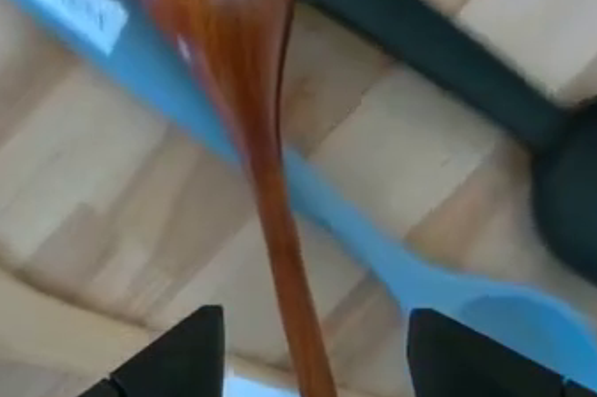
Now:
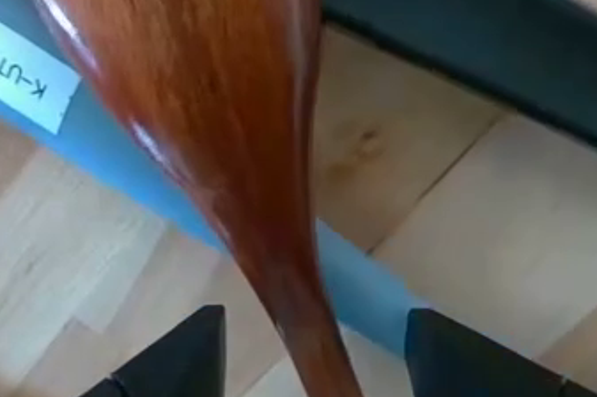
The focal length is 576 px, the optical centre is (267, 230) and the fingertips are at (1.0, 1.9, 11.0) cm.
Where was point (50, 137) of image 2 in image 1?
[101, 57]
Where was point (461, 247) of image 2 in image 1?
[361, 156]
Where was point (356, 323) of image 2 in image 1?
[301, 207]
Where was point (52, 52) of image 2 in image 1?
out of view
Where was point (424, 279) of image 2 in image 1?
[339, 176]
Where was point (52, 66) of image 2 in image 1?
[110, 7]
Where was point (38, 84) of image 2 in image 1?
[100, 18]
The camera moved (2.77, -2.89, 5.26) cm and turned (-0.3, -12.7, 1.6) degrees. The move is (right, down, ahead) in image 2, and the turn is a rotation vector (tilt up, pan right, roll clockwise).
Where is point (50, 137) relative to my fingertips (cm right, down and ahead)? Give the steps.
In image 1: (101, 57)
Lens distortion: small
Corrected for the turn = (101, 57) rotated by (0.3, 12.7, -1.6) degrees = (228, 63)
Shift in x = 228 − 50 = 178 px
Pixels from centre = 228 − 267 = -39 px
Depth = (focal length × move right − pixels from centre × move ahead) / shift = (576 × 2.77 − (-39) × 5.26) / 178 = (1595.52 − (-205.14)) / 178 = 1800.66 / 178 = 10.1 cm
Right of the camera = (x − centre x) × depth / focal length = (50 − 267) × 10.1 / 576 = -3.8 cm
Down from the camera = (y − centre y) × depth / focal length = (137 − 230) × 10.1 / 576 = -1.6 cm
From the fingertips = (right, down, depth) − fingertips = (-3.8, -1.6, 10.1) − (1.0, 1.9, 11.0) = (-4.8, -3.5, -0.9) cm
Between the fingers? no
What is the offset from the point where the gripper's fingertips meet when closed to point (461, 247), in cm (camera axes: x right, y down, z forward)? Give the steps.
In image 1: (361, 156)
Lens distortion: small
Corrected for the turn = (361, 156) rotated by (0.3, 12.7, -1.6) degrees = (497, 143)
Shift in y = 143 − 247 = -104 px
Pixels from centre = 143 − 230 = -87 px
Depth = (focal length × move down − pixels from centre × move ahead) / shift = (576 × (-2.89) − (-87) × 5.26) / (-104) = (-1664.64 − (-457.62)) / (-104) = -1207.02 / (-104) = 11.6 cm
Right of the camera = (x − centre x) × depth / focal length = (461 − 267) × 11.6 / 576 = 3.9 cm
Down from the camera = (y − centre y) × depth / focal length = (247 − 230) × 11.6 / 576 = 0.3 cm
From the fingertips = (right, down, depth) − fingertips = (3.9, 0.3, 11.6) − (1.0, 1.9, 11.0) = (2.9, -1.6, 0.6) cm
Between the fingers? maybe
